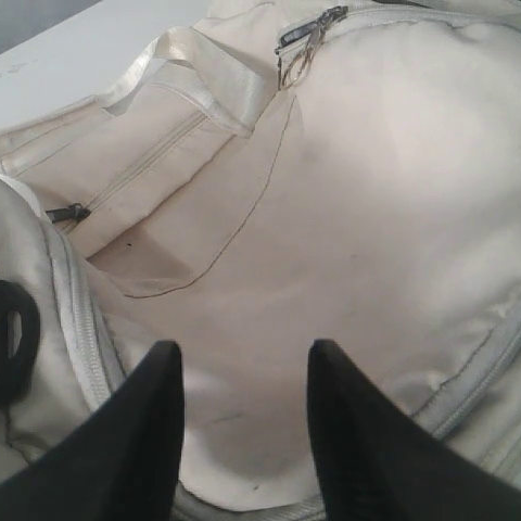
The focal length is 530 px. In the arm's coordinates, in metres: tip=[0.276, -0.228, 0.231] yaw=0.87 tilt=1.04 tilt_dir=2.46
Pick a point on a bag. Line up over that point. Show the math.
Bag: pixel (366, 187)
Where the gripper would land: (245, 462)
Offset right in the picture ≈ 0.079 m
Offset up in the picture ≈ 0.191 m
Picture right, in the arm's axes = (cos(yaw), sin(yaw)) = (cos(0.87), sin(0.87)) = (0.645, 0.764)
Picture up, in the arm's axes = (-sin(yaw), cos(yaw)) = (-0.764, 0.645)
Move = offset right · picture right + offset up · picture up = 0.079 · (0.645, 0.764) + 0.191 · (-0.764, 0.645) = (-0.095, 0.184) m
Goal = tip + move = (0.276, -0.228) + (-0.095, 0.184) = (0.181, -0.044) m
Length of the move = √((-0.095)² + 0.184²) = 0.207 m
Already lined up (within 0.02 m)? 0.207 ≥ 0.02, so no
